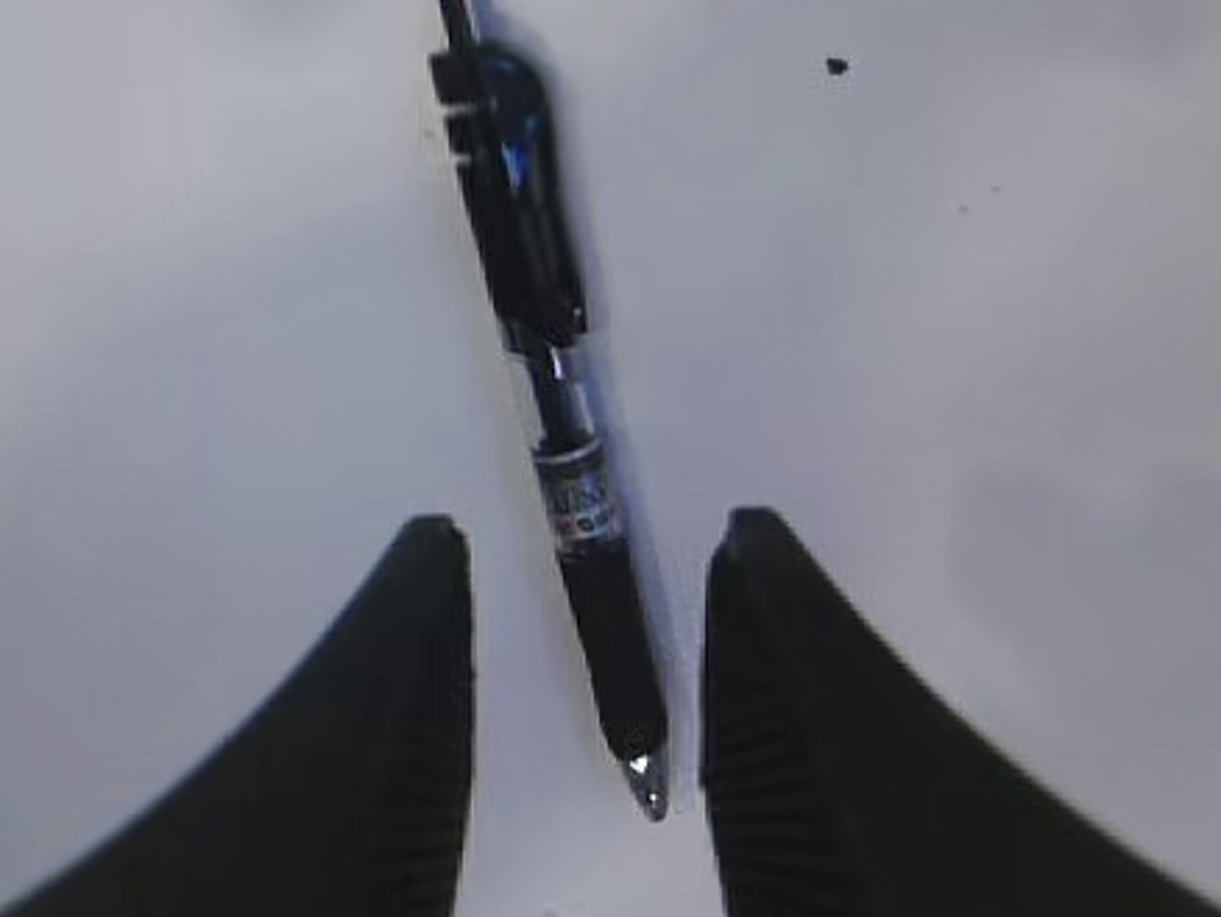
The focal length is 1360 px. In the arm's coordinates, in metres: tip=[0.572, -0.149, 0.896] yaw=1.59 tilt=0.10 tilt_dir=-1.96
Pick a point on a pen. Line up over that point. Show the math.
Pen: at (489, 90)
Spot straight below the gripper: (622, 187)
Gap right in the image ≈ -0.020 m
Gap up in the image ≈ 0.016 m
Image right, in the arm's axes = (cos(yaw), sin(yaw)) = (cos(1.59), sin(1.59)) = (-0.019, 1.000)
Image up, in the arm's axes = (-sin(yaw), cos(yaw)) = (-1.000, -0.019)
Move = gap right · image right + gap up · image up = -0.020 · (-0.019, 1.000) + 0.016 · (-1.000, -0.019) = (-0.016, -0.020) m
New position = tip + move = (0.572, -0.149) + (-0.016, -0.020) = (0.556, -0.169) m
Length of the move = √((-0.016)² + (-0.020)²) = 0.026 m
Lined up already (within 0.02 m)? 0.026 ≥ 0.02, so no
